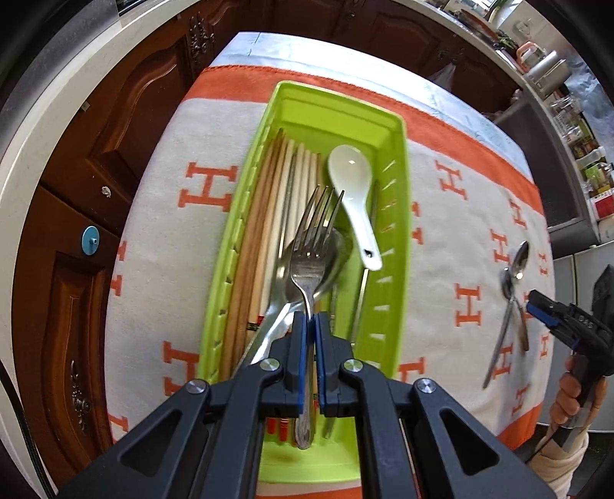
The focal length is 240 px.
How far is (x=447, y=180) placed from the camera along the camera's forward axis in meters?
0.24

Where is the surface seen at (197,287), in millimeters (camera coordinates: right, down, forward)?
(-80, 20, 162)

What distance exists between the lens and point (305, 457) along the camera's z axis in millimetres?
133

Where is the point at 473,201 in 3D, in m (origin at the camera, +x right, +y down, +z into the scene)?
(0.217, -0.076, 0.241)

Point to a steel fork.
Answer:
(312,245)

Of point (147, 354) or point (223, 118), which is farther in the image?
point (223, 118)

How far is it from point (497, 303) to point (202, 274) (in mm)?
323

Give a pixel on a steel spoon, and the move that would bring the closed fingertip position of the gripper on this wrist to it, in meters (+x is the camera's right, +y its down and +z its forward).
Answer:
[329, 261], offset (0.018, -0.034, 0.042)

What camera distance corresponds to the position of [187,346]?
15.1cm

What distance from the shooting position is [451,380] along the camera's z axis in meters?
0.19

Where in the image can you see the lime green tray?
(398, 239)

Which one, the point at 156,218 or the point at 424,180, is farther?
the point at 424,180

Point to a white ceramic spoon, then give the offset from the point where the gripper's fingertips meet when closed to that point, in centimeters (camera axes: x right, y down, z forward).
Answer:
(355, 192), offset (4.2, -9.1, 5.7)

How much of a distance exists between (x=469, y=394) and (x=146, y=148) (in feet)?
1.88

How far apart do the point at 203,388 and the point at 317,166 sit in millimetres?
186

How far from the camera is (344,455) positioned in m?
0.14

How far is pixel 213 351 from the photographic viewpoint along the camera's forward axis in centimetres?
12.8

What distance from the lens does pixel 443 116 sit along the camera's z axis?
277mm

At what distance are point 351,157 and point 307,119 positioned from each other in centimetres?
6.0

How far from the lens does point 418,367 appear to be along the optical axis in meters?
0.18

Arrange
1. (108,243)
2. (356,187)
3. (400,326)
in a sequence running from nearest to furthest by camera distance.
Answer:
(400,326) < (356,187) < (108,243)
